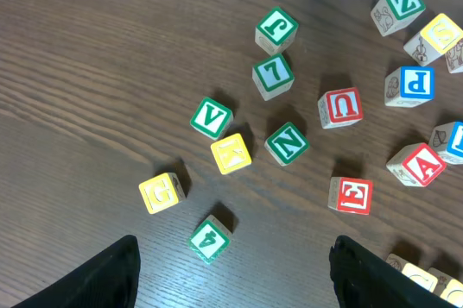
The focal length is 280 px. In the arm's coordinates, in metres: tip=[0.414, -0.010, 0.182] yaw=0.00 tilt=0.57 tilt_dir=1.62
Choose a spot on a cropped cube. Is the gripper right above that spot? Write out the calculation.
Cropped cube: at (415, 166)
Spot straight below the gripper: (237, 207)
Error right in the picture: about 0.158 m
Error up in the picture: about 0.042 m
Picture right, in the arm's axes = (cos(yaw), sin(yaw)) = (cos(0.00), sin(0.00)) = (1.000, 0.000)
Picture up, in the arm's axes = (-sin(yaw), cos(yaw)) = (0.000, 1.000)
Move = error right * picture right + error up * picture up = 0.158 * (1.000, 0.000) + 0.042 * (0.000, 1.000) = (0.158, 0.042) m
Goal = tip + move = (0.414, -0.010) + (0.158, 0.042) = (0.572, 0.032) m
Length of the move = sqrt(0.158^2 + 0.042^2) = 0.163 m
Lined up (within 0.02 m)? 0.163 >= 0.02, so no
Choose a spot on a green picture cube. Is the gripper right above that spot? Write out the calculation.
Green picture cube: at (212, 118)
Spot straight below the gripper: (237, 207)
Error right in the picture: about -0.024 m
Error up in the picture: about 0.084 m
Picture right, in the arm's axes = (cos(yaw), sin(yaw)) = (cos(0.00), sin(0.00)) = (1.000, 0.000)
Picture up, in the arm's axes = (-sin(yaw), cos(yaw)) = (0.000, 1.000)
Move = error right * picture right + error up * picture up = -0.024 * (1.000, 0.000) + 0.084 * (0.000, 1.000) = (-0.024, 0.084) m
Goal = tip + move = (0.414, -0.010) + (-0.024, 0.084) = (0.390, 0.074) m
Length of the move = sqrt((-0.024)^2 + 0.084^2) = 0.087 m
Lined up (within 0.02 m)? 0.087 >= 0.02, so no
